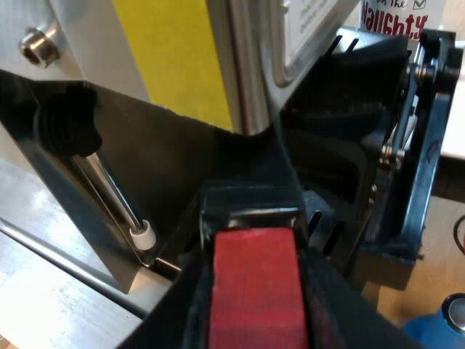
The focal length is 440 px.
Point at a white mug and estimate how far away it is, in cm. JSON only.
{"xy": [392, 18], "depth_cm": 41.9}
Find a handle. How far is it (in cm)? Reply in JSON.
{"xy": [253, 211], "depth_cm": 10.1}
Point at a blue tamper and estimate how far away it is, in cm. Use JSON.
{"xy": [443, 323], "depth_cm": 23.0}
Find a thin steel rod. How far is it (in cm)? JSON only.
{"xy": [112, 193], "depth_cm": 22.4}
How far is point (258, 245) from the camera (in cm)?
10.1
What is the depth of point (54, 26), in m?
0.113
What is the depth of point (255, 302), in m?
0.093
